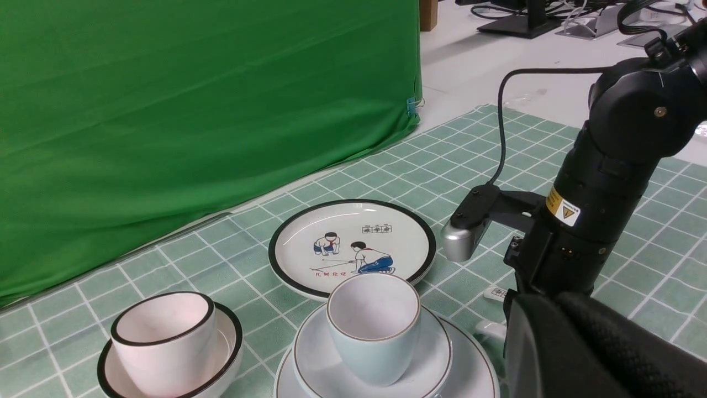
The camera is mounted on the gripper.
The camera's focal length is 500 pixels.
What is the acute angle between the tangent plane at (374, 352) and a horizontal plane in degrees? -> Roughly 77°
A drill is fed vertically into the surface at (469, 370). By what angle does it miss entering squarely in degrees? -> Roughly 19°
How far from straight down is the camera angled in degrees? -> Roughly 58°
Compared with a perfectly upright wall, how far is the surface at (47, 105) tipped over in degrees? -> Roughly 1°
